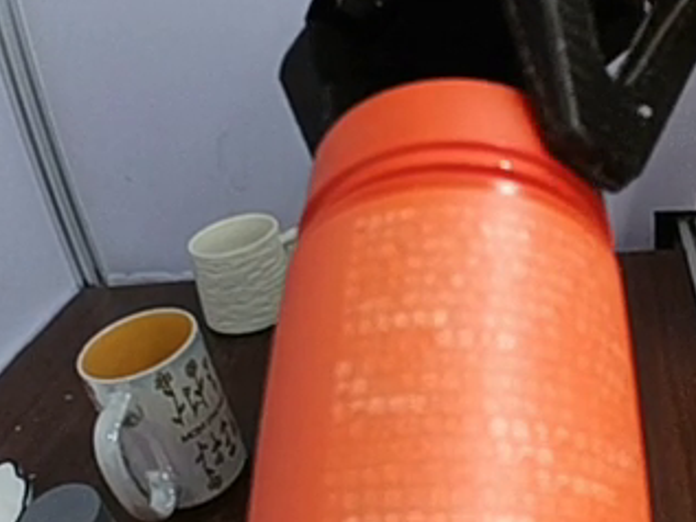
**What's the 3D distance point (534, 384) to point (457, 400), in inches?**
0.4 inches.

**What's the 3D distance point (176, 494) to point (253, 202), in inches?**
17.3 inches.

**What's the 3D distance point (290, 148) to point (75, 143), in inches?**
11.6 inches.

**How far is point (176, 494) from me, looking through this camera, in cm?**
48.2 centimetres.

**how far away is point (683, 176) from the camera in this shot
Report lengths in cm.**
70.6 centimetres.

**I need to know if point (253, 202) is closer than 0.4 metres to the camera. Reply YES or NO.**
NO.

